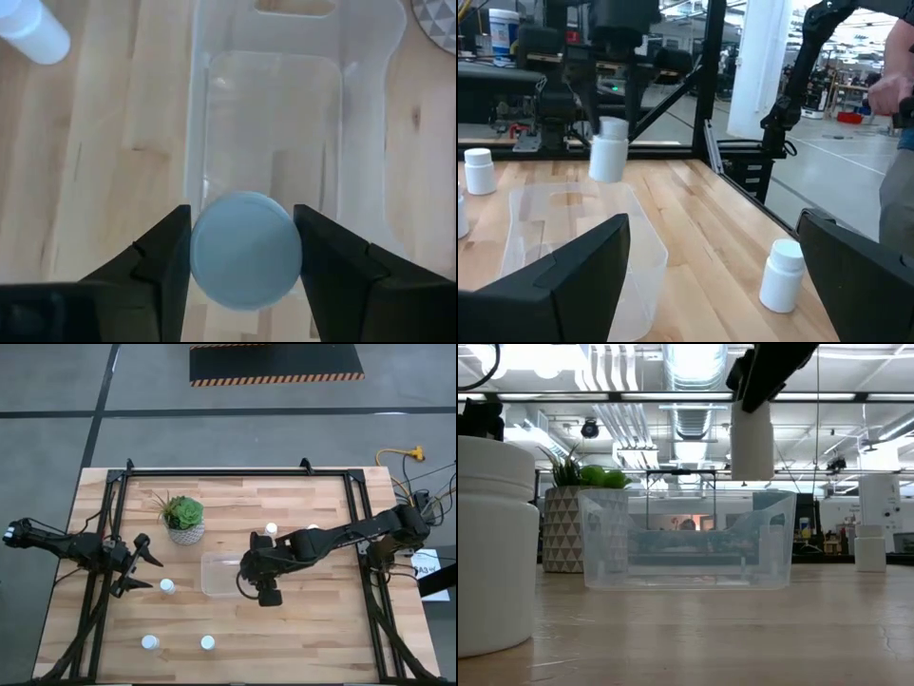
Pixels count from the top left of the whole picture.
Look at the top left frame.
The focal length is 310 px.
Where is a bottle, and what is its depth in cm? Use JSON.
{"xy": [244, 249], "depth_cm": 9.2}
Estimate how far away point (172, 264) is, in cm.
7.3
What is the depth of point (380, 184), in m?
0.270
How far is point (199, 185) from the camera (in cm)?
26.4
